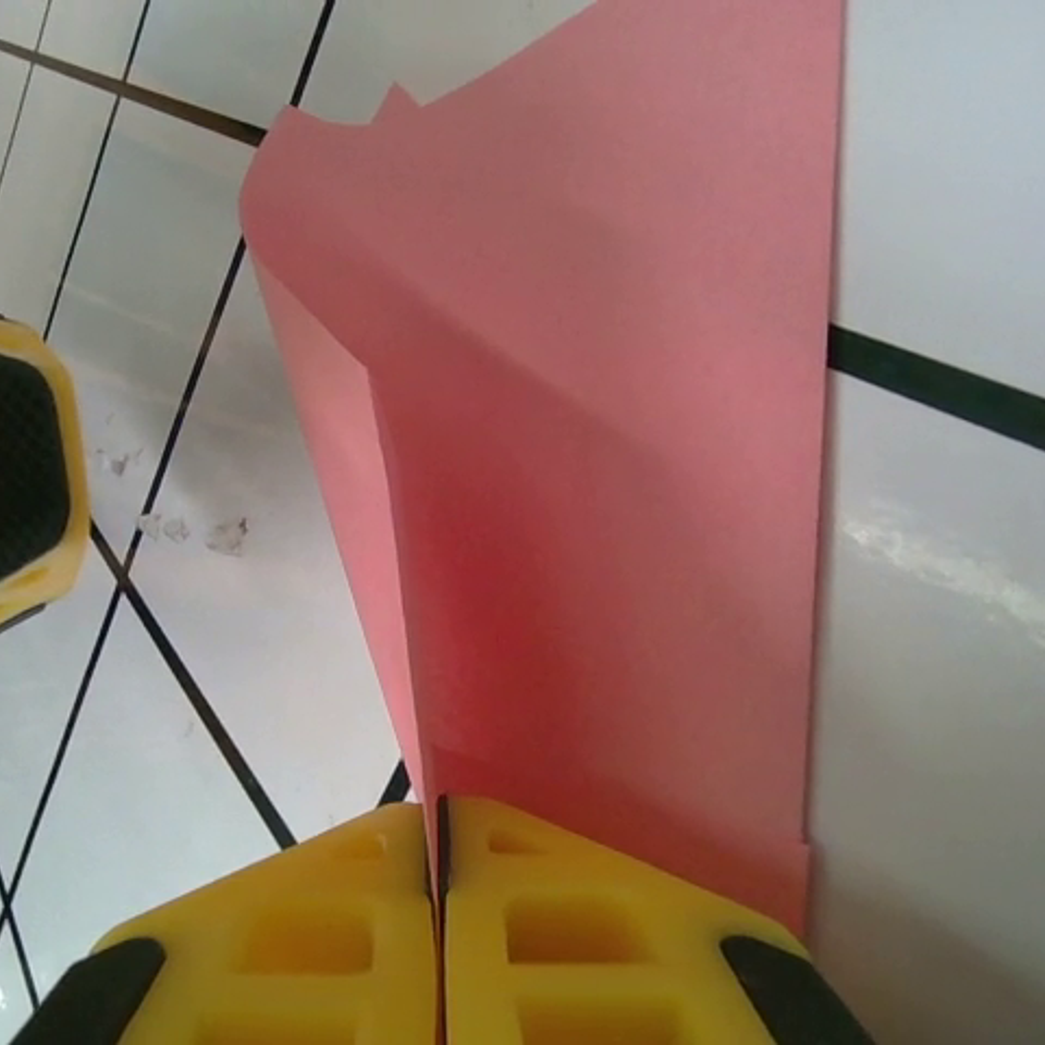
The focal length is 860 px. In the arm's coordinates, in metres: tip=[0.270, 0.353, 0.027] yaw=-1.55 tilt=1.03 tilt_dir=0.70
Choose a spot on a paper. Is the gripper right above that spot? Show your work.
Paper: pixel (545, 281)
Where the gripper would land: (535, 839)
Offset right in the image ~ 0.010 m
Offset up in the image ~ 0.069 m
Image right, in the arm's axes = (cos(yaw), sin(yaw)) = (cos(-1.55), sin(-1.55)) = (0.021, -1.000)
Image up, in the arm's axes = (-sin(yaw), cos(yaw)) = (1.000, 0.021)
Move = offset right * image right + offset up * image up = 0.010 * (0.021, -1.000) + 0.069 * (1.000, 0.021) = (0.069, -0.009) m
Goal = tip + move = (0.270, 0.353) + (0.069, -0.009) = (0.339, 0.344) m
Distance to move = sqrt(0.069**2 + (-0.009)**2) = 0.070 m
Lined up (within 0.02 m)? 0.070 >= 0.02, so no
